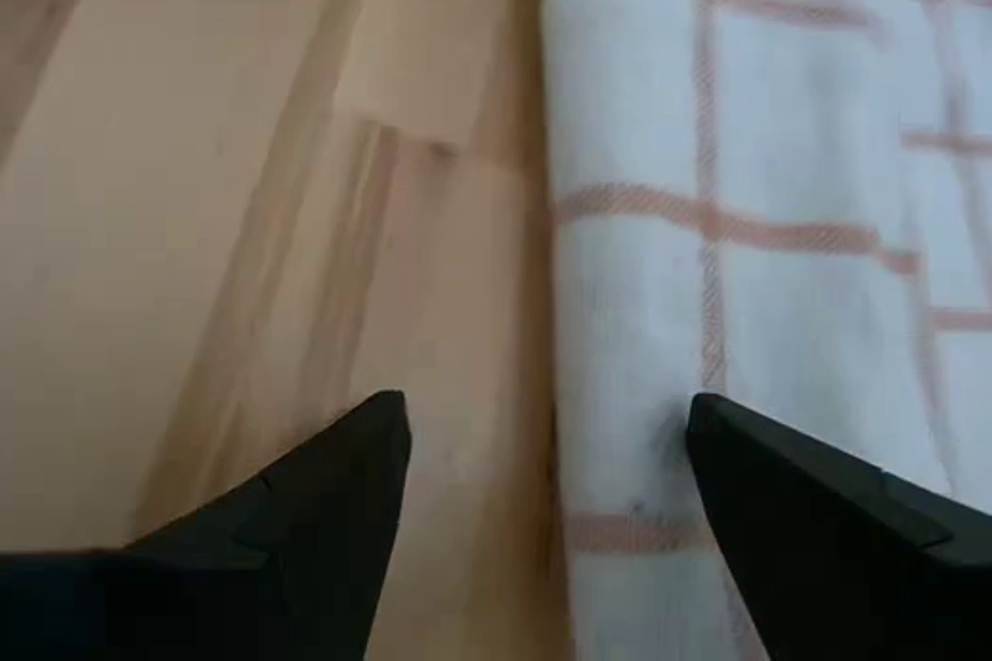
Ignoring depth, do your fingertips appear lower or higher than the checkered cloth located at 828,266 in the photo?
The fingertips are lower in the photo.
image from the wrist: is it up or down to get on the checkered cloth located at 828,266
Up in the wrist-cam view.
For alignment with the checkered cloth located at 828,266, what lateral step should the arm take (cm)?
5.9cm right, more or less.
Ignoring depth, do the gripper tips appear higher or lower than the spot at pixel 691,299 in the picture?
In the picture, the gripper tips appear lower than the spot at pixel 691,299.
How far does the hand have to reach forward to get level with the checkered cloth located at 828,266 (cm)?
Around 3.2cm to go.
